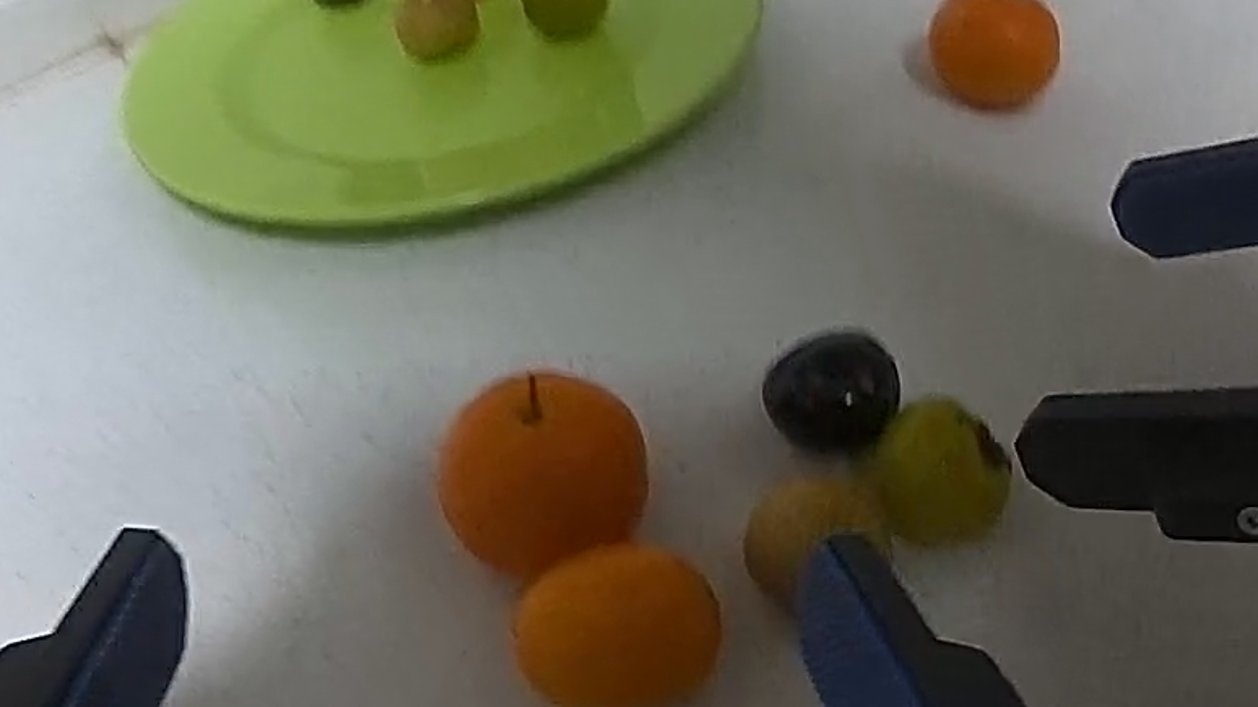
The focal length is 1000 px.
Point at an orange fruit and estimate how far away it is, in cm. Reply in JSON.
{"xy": [542, 468], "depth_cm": 17.3}
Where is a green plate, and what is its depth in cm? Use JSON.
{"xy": [270, 109], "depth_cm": 32.3}
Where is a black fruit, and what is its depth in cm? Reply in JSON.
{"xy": [829, 395], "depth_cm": 18.5}
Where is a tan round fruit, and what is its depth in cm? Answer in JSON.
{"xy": [803, 512], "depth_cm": 16.7}
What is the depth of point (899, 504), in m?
0.169
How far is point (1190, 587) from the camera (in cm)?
15.8
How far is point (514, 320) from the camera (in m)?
0.244
